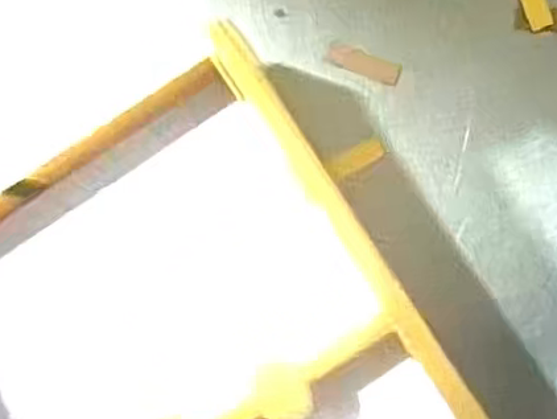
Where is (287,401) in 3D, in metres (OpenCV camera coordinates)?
(0.005, 0.107, 0.447)

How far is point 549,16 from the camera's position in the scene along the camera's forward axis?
1.709ft

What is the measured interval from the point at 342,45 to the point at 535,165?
155 millimetres

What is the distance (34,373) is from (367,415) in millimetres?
210

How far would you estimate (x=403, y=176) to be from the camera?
53.8cm

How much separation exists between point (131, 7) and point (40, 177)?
14.9cm

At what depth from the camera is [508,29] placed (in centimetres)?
53.6

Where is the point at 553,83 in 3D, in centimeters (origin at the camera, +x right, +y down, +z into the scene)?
(18.9, -8.7, 53.5)

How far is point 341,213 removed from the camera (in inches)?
17.56

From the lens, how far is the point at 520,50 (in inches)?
21.06

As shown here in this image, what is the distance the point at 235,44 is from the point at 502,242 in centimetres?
21.8

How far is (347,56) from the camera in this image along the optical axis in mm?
547

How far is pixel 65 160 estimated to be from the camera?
50.2cm

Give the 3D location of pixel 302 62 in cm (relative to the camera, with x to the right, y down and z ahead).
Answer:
(1.7, -9.9, 54.6)

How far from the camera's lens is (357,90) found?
0.539 metres

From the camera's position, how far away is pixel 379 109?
0.538 m

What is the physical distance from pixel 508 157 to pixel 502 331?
117 millimetres
